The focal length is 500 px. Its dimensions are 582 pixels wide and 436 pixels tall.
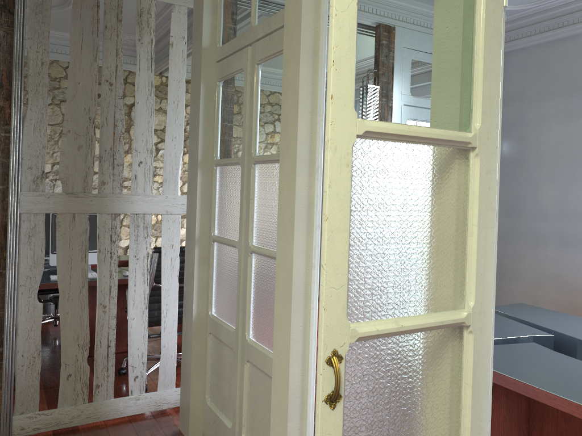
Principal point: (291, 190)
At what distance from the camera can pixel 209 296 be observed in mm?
2881

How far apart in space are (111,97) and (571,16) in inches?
139

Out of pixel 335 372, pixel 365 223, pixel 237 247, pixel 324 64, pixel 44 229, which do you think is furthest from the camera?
pixel 44 229

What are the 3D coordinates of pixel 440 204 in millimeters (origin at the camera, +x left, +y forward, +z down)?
(-350, 1180, 33)

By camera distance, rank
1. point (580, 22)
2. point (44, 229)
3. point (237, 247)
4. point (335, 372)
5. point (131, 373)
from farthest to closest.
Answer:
point (580, 22)
point (131, 373)
point (44, 229)
point (237, 247)
point (335, 372)

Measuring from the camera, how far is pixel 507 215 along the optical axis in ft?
14.9

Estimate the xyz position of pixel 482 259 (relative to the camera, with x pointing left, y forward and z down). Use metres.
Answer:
(-0.47, 1.23, 0.17)

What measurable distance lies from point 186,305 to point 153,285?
675mm

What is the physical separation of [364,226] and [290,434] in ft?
3.99

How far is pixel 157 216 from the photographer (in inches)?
239

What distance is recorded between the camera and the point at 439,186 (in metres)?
1.18

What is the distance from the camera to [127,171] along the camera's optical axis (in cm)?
588

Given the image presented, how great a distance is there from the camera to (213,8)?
2.90m

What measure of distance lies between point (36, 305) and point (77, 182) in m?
0.73

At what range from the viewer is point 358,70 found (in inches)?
41.5

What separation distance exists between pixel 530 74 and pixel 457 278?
3.79 m

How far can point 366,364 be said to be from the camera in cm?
108

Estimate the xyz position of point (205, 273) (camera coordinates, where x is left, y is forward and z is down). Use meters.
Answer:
(0.49, 2.90, 0.48)

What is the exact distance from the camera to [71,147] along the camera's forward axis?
9.61ft

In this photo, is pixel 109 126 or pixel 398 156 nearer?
pixel 398 156

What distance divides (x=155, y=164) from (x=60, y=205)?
3.18 meters

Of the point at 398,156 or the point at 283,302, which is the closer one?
the point at 398,156

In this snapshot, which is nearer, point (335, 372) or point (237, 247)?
point (335, 372)
